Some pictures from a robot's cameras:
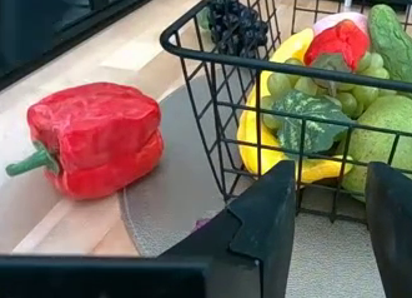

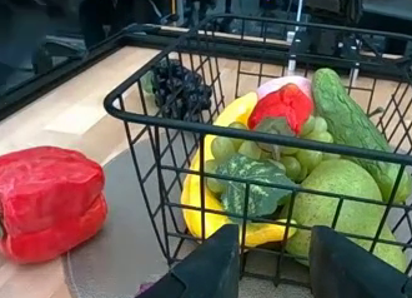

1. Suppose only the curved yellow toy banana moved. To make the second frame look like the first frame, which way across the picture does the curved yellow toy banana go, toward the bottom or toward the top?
Toward the top.
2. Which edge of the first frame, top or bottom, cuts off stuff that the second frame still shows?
Top.
